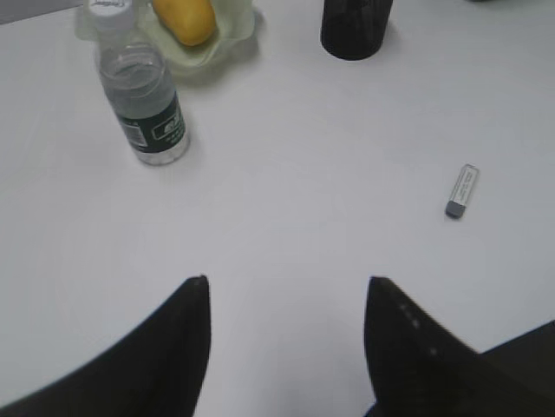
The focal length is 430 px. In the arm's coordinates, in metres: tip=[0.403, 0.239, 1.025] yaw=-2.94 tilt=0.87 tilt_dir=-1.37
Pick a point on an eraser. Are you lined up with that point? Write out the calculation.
Eraser: pixel (462, 189)
Where the gripper would land if it went straight down: (279, 388)
Offset right in the picture ≈ 0.175 m
Offset up in the picture ≈ 0.174 m
Picture right, in the arm's axes = (cos(yaw), sin(yaw)) = (cos(-2.94), sin(-2.94)) = (-0.980, -0.200)
Picture up, in the arm's axes = (-sin(yaw), cos(yaw)) = (0.200, -0.980)
Move = offset right * picture right + offset up * picture up = 0.175 * (-0.980, -0.200) + 0.174 * (0.200, -0.980) = (-0.137, -0.206) m
Target = tip + move = (0.403, 0.239) + (-0.137, -0.206) = (0.266, 0.033) m
Distance to move = sqrt((-0.137)^2 + (-0.206)^2) = 0.247 m
Lined up (within 0.02 m)? 0.247 >= 0.02, so no
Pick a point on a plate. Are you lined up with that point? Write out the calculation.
Plate: pixel (227, 43)
Where the gripper would land if it went straight down: (279, 388)
Offset right in the picture ≈ -0.060 m
Offset up in the picture ≈ 0.346 m
Picture right, in the arm's axes = (cos(yaw), sin(yaw)) = (cos(-2.94), sin(-2.94)) = (-0.980, -0.200)
Picture up, in the arm's axes = (-sin(yaw), cos(yaw)) = (0.200, -0.980)
Move = offset right * picture right + offset up * picture up = -0.060 * (-0.980, -0.200) + 0.346 * (0.200, -0.980) = (0.128, -0.327) m
Target = tip + move = (0.403, 0.239) + (0.128, -0.327) = (0.531, -0.088) m
Distance to move = sqrt(0.128^2 + (-0.327)^2) = 0.351 m
Lined up (within 0.02 m)? 0.351 >= 0.02, so no
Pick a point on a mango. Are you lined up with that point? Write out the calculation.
Mango: pixel (184, 19)
Where the gripper would land if it went straight down: (279, 388)
Offset right in the picture ≈ -0.110 m
Offset up in the picture ≈ 0.376 m
Picture right, in the arm's axes = (cos(yaw), sin(yaw)) = (cos(-2.94), sin(-2.94)) = (-0.980, -0.200)
Picture up, in the arm's axes = (-sin(yaw), cos(yaw)) = (0.200, -0.980)
Move = offset right * picture right + offset up * picture up = -0.110 * (-0.980, -0.200) + 0.376 * (0.200, -0.980) = (0.183, -0.346) m
Target = tip + move = (0.403, 0.239) + (0.183, -0.346) = (0.586, -0.107) m
Distance to move = sqrt(0.183^2 + (-0.346)^2) = 0.391 m
Lined up (within 0.02 m)? 0.391 >= 0.02, so no
